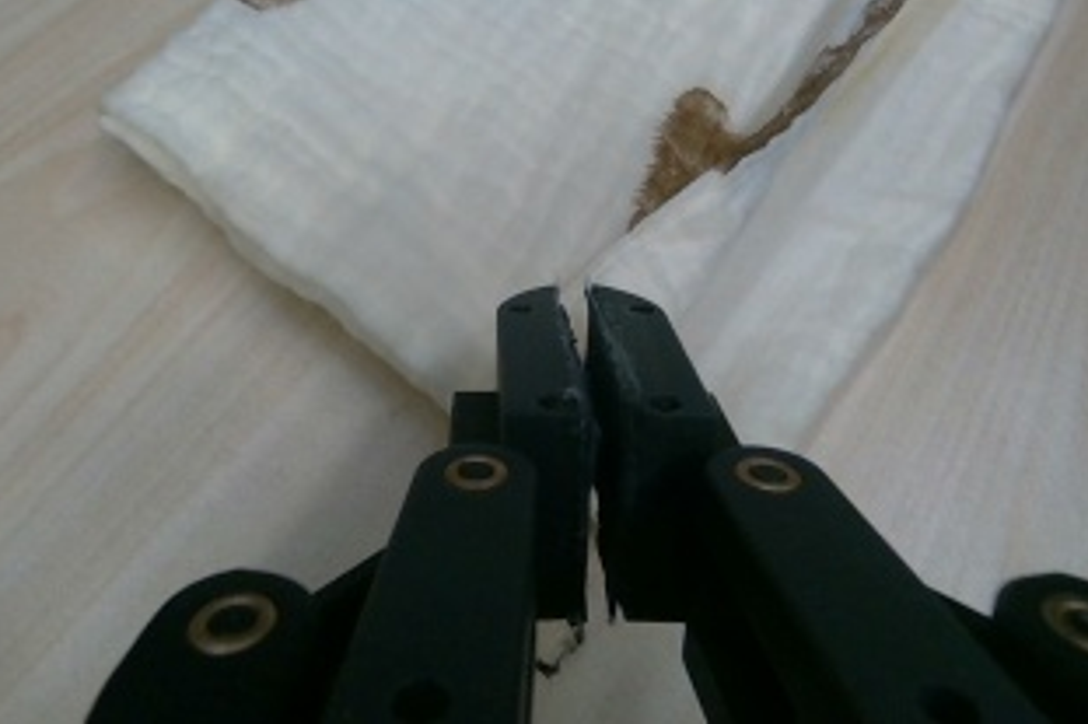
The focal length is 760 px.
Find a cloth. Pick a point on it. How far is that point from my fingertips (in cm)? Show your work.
Where the fingertips would meet: at (576, 347), depth ≈ 11.2 cm
Cloth: at (407, 103), depth ≈ 15.0 cm
Ahead = object depth - fingertip depth = 15.0 - 11.2 = 3.8 cm
Right of the fingertips ≈ -3.0 cm
Down from the fingertips ≈ -4.6 cm
Total distance = sqrt(ahead^2 + right^2 + down^2) = sqrt(3.8^2 + (-3.0)^2 + (-4.6)^2) = 6.7 cm
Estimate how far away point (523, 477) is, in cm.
7.1
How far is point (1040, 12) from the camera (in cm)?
16.6
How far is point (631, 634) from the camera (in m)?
0.108
